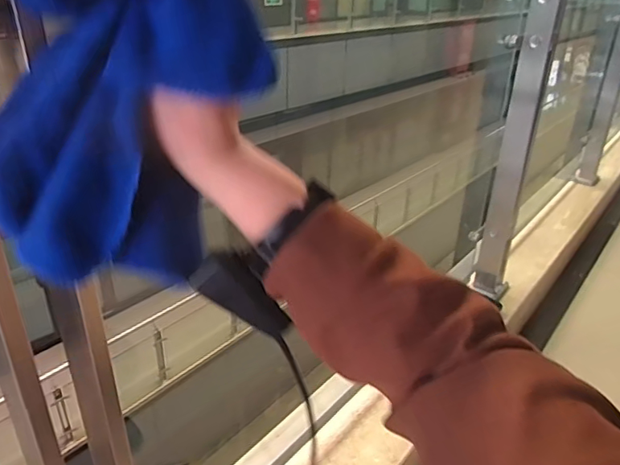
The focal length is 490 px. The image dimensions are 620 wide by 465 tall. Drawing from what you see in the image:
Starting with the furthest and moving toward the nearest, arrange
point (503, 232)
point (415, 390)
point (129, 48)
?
point (503, 232), point (415, 390), point (129, 48)

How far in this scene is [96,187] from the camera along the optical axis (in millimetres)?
287

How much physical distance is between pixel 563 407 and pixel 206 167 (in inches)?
9.40

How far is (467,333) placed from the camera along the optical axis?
11.35 inches

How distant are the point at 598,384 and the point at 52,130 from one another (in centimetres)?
185.3

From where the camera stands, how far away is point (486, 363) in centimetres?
28.1

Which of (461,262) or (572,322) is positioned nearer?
(461,262)

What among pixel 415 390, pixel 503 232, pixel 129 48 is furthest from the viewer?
pixel 503 232

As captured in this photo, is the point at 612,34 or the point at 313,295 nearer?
the point at 313,295

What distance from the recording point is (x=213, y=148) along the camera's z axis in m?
0.293

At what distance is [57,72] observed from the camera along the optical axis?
28.0cm

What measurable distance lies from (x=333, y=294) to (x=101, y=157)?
0.157 meters

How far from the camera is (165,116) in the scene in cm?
28.2

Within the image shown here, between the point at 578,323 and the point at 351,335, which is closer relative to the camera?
the point at 351,335

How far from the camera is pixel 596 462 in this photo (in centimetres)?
23.1

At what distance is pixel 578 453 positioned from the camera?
237mm

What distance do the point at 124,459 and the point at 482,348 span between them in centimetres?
35.4

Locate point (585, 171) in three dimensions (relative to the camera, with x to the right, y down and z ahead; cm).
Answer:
(112.9, -24.9, 196.9)

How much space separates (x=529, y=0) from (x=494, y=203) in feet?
1.595

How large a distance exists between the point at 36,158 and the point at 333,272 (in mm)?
181

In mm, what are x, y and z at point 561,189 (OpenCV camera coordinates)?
(996, -171, 1909)

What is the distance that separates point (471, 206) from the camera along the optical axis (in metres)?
1.273

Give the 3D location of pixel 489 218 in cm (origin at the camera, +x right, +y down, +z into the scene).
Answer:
(46.4, -3.8, 125.9)
